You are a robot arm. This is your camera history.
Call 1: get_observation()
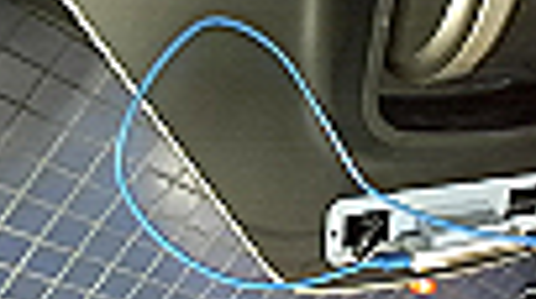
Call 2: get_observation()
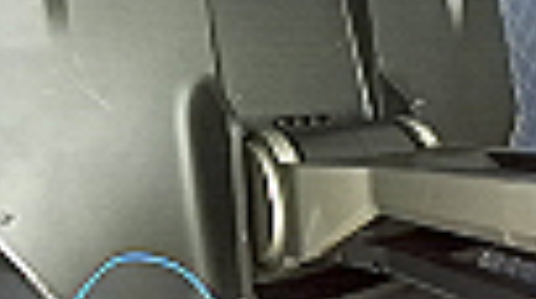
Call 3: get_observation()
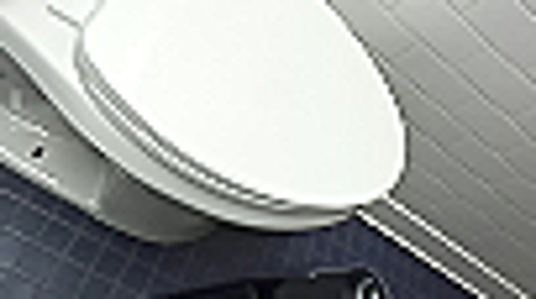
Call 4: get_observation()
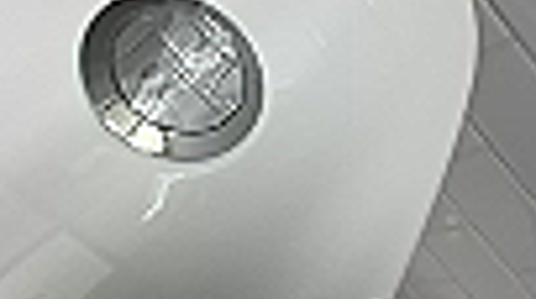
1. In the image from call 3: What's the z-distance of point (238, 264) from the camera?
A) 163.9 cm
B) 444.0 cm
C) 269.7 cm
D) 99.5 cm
D
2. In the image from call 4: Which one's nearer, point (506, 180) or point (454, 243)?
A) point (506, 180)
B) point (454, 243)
A
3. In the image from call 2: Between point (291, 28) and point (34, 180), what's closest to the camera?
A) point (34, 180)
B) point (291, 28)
A
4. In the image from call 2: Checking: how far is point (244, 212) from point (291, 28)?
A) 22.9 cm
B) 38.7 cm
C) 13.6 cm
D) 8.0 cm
A
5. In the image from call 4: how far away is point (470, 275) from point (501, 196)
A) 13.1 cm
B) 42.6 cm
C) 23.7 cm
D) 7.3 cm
A
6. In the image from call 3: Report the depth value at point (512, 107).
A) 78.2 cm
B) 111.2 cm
A
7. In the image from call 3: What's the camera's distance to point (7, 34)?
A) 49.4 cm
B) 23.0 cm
A
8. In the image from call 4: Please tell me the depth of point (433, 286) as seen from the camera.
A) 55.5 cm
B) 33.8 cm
A
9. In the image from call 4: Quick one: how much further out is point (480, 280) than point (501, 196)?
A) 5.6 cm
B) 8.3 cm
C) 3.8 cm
B
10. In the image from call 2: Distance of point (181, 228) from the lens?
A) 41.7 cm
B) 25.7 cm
A
